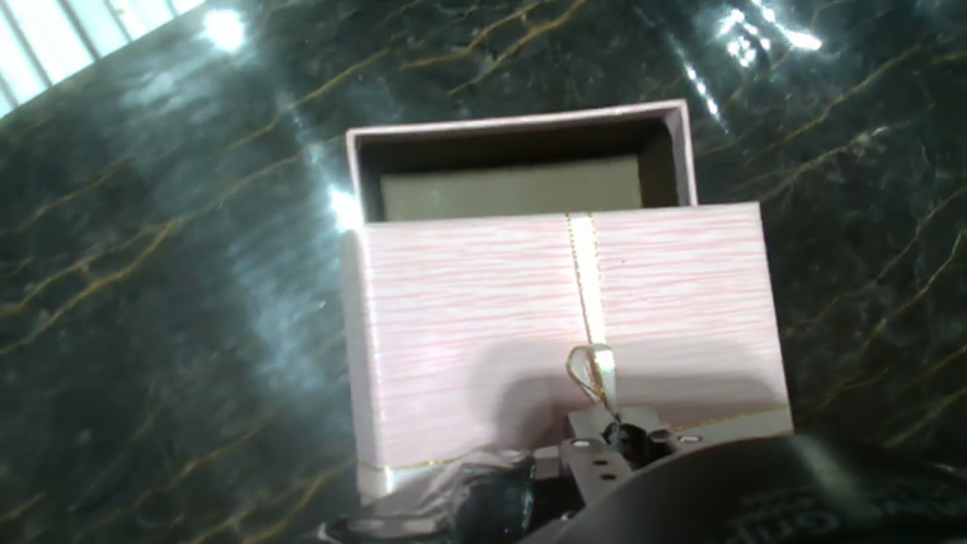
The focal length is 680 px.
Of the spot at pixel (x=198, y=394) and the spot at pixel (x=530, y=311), the spot at pixel (x=530, y=311) is higher.
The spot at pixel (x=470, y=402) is 17.5 centimeters above the tabletop.
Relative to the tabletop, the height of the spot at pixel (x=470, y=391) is 17.4 centimeters.
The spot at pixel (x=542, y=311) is 16.9 centimeters above the tabletop.
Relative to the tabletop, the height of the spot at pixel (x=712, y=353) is 16.4 centimeters.
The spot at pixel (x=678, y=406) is 16.7 centimeters above the tabletop.
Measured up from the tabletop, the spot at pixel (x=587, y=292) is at 16.7 centimeters.
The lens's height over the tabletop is 35.5 centimeters.
